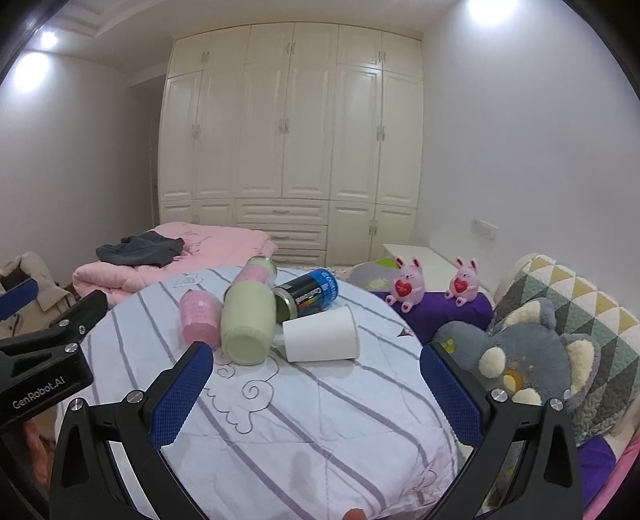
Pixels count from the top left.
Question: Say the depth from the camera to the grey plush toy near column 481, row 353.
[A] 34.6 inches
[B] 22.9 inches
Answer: B

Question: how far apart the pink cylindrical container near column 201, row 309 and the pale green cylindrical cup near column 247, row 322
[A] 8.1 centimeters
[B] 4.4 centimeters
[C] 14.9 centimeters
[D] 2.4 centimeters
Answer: A

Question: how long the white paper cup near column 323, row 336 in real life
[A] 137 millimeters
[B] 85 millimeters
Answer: B

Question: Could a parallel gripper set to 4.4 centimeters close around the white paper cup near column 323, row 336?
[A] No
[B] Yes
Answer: A

